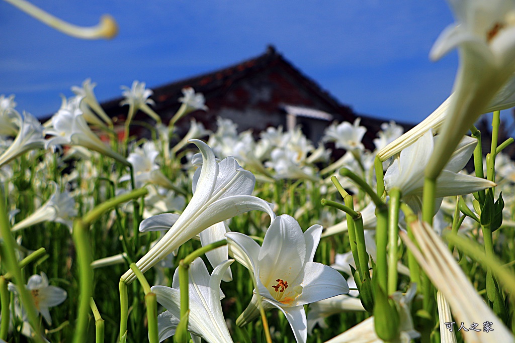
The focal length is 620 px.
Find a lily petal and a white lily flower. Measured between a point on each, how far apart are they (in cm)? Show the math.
Lily petal: pixel (320, 283), depth ~ 52.9 cm
White lily flower: pixel (207, 206), depth ~ 56.8 cm
Offset across the image ~ 11.9 cm
Depth offset = 56.8 - 52.9 = 3.9 cm
Distance = sqrt(offset across the image**2 + depth offset**2) = sqrt(11.9**2 + 3.9**2) = 12.5 cm
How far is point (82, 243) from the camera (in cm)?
39.9
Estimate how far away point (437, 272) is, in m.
0.371
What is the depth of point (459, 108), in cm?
37.8
